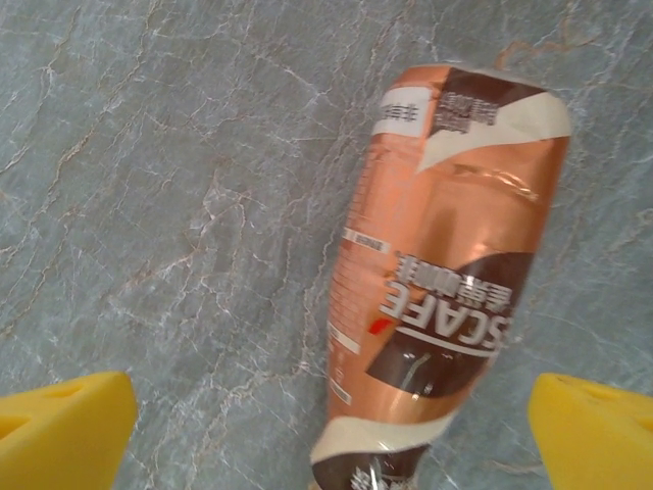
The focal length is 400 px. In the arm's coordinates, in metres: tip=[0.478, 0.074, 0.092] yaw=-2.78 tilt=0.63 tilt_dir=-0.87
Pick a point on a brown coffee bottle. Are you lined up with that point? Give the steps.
Brown coffee bottle: pixel (439, 276)
Going straight down, the gripper lands at: (352, 372)
Error right in the picture ≈ 0.025 m
Error up in the picture ≈ 0.027 m
Picture right, in the arm's axes = (cos(yaw), sin(yaw)) = (cos(-2.78), sin(-2.78)) = (-0.935, -0.354)
Picture up, in the arm's axes = (-sin(yaw), cos(yaw)) = (0.354, -0.935)
Move = error right * picture right + error up * picture up = 0.025 * (-0.935, -0.354) + 0.027 * (0.354, -0.935) = (-0.014, -0.034) m
New position = tip + move = (0.478, 0.074) + (-0.014, -0.034) = (0.464, 0.040) m
Distance to move = sqrt((-0.014)^2 + (-0.034)^2) = 0.037 m
Lined up (within 0.02 m)? 0.037 >= 0.02, so no
